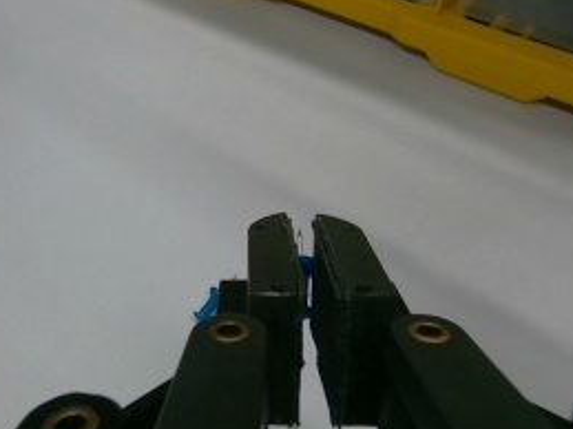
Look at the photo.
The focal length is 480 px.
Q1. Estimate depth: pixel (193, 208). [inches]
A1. 8.3 in

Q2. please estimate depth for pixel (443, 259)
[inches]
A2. 7.6 in

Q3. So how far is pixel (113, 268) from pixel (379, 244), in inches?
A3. 4.3 in

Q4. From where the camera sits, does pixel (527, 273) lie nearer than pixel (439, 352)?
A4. No

